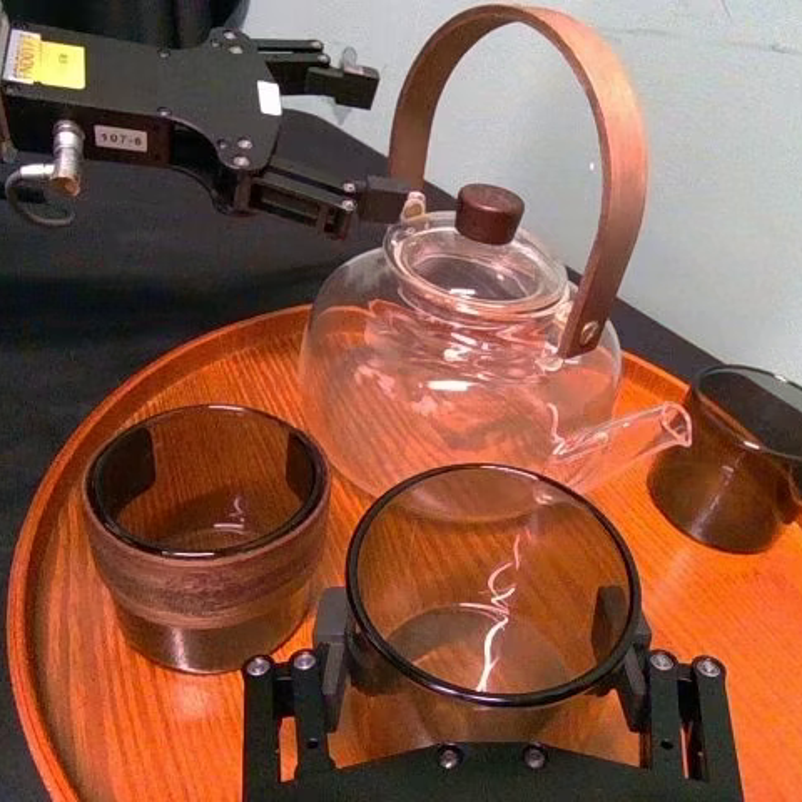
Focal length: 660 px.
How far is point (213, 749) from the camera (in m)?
0.190
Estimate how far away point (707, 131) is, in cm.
42.8
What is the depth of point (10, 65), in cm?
23.4
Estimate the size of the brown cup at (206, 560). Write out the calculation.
True size ~ 8.5 cm
Opposite edges: (206, 406), (206, 672)
Apparent size = 672 - 406 = 266 px
